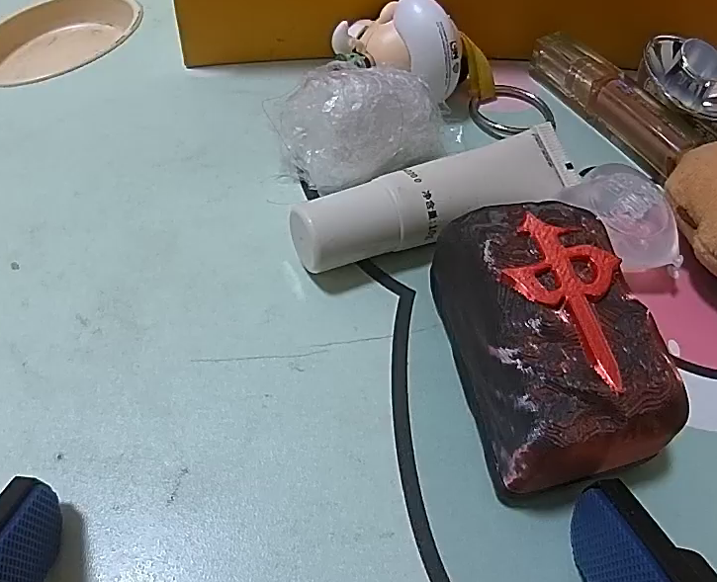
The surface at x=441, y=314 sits 13.1 centimetres from the camera.
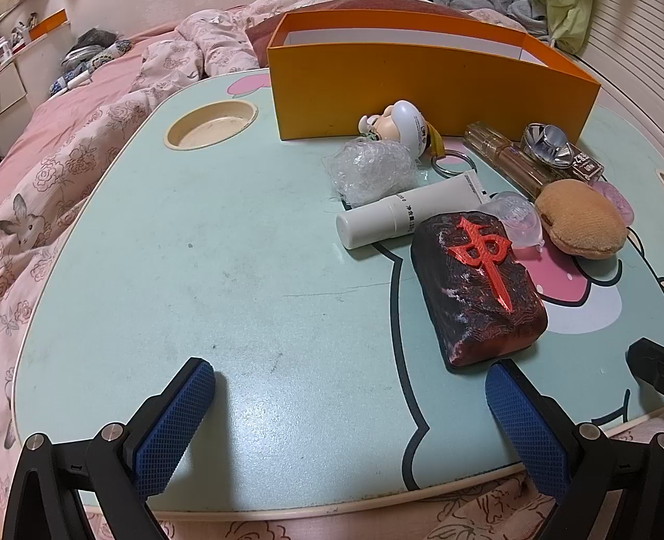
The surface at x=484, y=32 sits 22.4 centimetres from the camera.
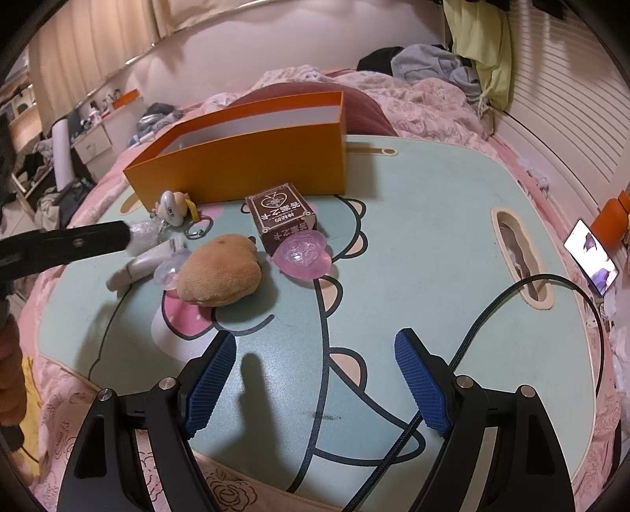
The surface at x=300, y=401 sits 10.6 centimetres from the camera.
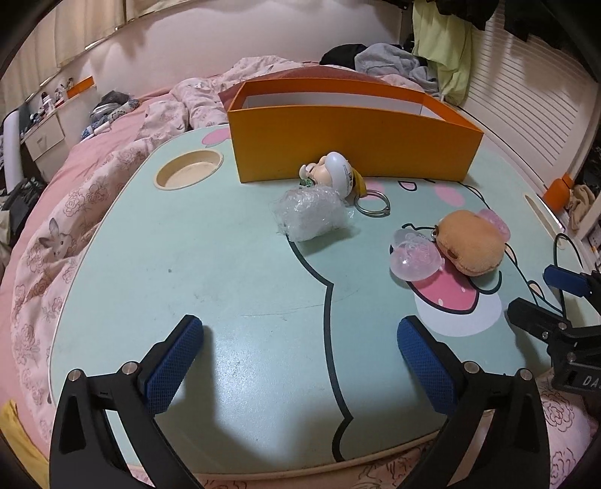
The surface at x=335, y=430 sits 8.1 centimetres from the camera.
